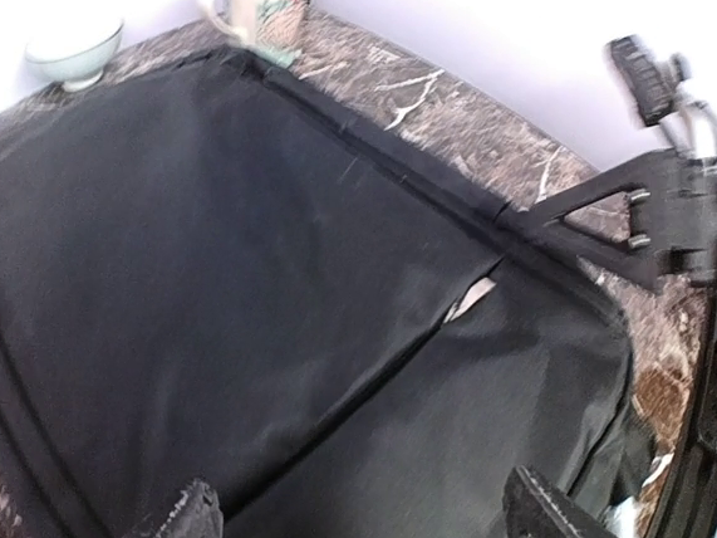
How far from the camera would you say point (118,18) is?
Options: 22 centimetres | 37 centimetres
37 centimetres
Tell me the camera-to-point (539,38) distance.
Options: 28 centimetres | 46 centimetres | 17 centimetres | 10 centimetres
46 centimetres
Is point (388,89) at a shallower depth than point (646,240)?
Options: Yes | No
No
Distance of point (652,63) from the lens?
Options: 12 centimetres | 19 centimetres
19 centimetres
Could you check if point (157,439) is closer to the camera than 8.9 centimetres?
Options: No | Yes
No
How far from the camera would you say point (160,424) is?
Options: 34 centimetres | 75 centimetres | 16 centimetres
16 centimetres
